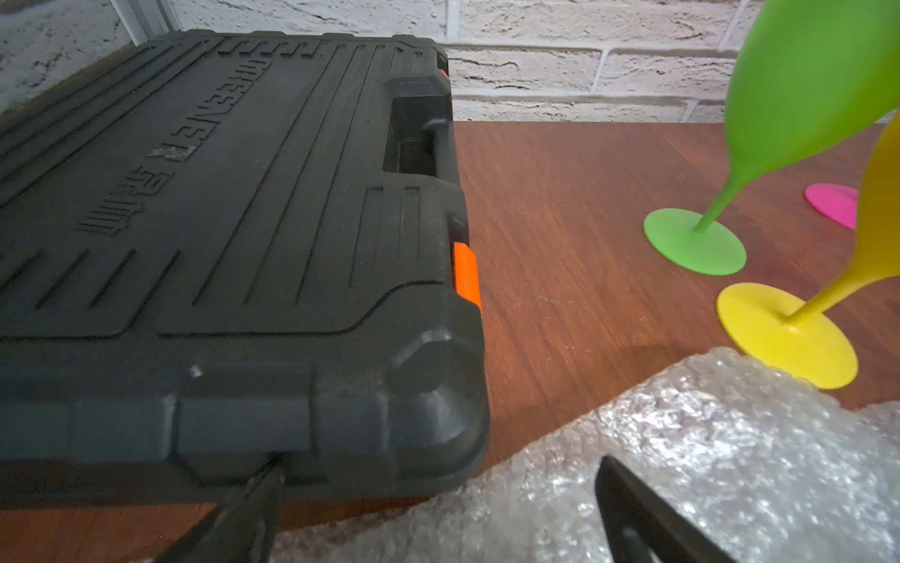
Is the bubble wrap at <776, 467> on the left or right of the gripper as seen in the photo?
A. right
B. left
A. right
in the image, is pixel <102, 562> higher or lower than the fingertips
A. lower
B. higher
A. lower
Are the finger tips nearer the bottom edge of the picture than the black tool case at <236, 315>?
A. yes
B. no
A. yes
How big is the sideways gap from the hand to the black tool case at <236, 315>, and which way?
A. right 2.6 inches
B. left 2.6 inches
B. left 2.6 inches
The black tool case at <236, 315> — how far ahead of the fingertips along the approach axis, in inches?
0.9 inches
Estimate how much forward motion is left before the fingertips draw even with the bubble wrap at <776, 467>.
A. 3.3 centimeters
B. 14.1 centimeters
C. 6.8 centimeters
A. 3.3 centimeters
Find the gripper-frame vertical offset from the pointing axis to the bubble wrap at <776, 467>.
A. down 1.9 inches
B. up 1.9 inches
A. down 1.9 inches
